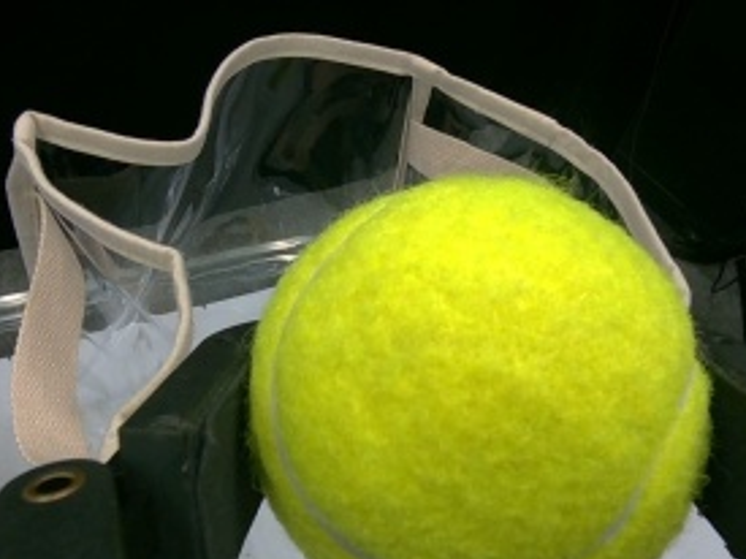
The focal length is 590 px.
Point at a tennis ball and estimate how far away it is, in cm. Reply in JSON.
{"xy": [478, 381], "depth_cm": 6.5}
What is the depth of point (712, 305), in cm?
147.0
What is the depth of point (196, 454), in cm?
6.8
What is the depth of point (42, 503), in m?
0.061
